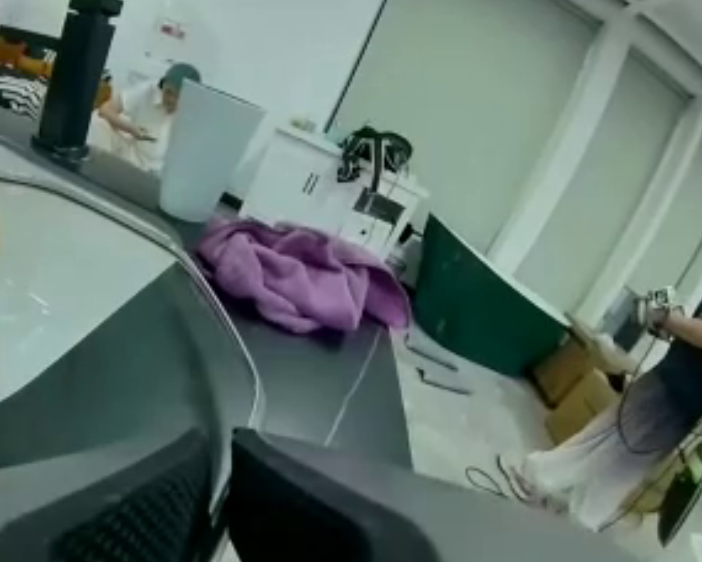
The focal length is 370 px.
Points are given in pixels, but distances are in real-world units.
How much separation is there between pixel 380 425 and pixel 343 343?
0.071 metres

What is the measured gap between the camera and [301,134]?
2.108m

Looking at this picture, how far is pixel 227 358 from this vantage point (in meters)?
0.193

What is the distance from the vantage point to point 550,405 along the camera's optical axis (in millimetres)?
2495

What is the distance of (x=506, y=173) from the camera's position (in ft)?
9.163

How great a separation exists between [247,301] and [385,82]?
2711 millimetres

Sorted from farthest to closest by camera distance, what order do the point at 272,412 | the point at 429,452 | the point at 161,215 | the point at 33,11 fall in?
the point at 33,11 → the point at 429,452 → the point at 161,215 → the point at 272,412

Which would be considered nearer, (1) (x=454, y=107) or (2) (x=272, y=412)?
(2) (x=272, y=412)

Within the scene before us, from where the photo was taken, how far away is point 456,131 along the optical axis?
267.5cm

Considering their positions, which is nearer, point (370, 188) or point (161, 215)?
point (161, 215)

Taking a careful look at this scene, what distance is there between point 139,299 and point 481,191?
2962 millimetres

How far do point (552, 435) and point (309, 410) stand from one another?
2511 mm

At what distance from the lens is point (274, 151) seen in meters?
2.137

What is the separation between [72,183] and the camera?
0.260 m

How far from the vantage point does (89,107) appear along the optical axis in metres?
0.305

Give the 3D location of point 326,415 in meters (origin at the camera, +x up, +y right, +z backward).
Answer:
(-0.073, -0.011, -0.200)

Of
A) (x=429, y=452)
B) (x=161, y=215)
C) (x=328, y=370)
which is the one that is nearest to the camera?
(x=328, y=370)

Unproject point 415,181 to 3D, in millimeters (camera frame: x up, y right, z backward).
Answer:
(675, 455, -2567)

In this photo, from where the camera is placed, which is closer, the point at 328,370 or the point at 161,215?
the point at 328,370

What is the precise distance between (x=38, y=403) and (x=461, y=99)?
298.2 cm

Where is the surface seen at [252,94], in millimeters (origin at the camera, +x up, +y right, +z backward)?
(1367, -663, -2438)

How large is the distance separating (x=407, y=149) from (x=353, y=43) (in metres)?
0.843

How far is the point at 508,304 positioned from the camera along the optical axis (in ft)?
7.570
